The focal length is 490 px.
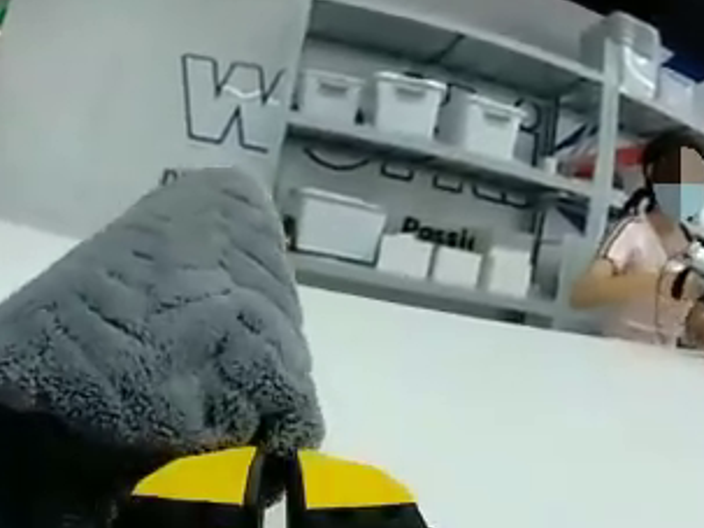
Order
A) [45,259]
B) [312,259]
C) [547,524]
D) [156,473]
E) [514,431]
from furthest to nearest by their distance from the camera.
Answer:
[312,259]
[45,259]
[514,431]
[547,524]
[156,473]

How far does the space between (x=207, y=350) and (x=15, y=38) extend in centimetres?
291.0

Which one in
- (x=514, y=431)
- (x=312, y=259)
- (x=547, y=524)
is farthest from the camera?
(x=312, y=259)

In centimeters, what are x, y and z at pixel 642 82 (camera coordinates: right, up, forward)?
(163.0, 91.7, 221.1)

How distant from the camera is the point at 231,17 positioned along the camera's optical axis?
93.73 inches

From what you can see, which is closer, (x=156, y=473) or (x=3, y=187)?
(x=156, y=473)

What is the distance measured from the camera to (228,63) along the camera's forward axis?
2.416m

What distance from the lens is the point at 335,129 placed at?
191.0 centimetres

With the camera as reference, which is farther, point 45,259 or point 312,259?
point 312,259

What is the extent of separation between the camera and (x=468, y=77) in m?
2.605

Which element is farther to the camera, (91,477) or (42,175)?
(42,175)

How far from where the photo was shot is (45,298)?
0.116 meters

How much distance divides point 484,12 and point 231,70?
153.3cm

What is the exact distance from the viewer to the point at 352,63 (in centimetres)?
246.7

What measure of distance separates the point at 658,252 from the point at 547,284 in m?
1.508

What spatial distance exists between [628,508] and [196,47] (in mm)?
2689

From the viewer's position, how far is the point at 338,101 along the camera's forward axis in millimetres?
2073

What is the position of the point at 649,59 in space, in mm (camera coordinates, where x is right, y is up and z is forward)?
(1717, 1060, 2205)

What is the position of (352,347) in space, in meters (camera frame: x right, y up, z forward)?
(0.001, -0.089, 0.521)

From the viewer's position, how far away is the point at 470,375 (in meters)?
0.500

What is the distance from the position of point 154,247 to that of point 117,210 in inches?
99.21

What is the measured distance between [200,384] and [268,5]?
2.734m

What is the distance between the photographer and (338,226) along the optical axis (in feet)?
7.210
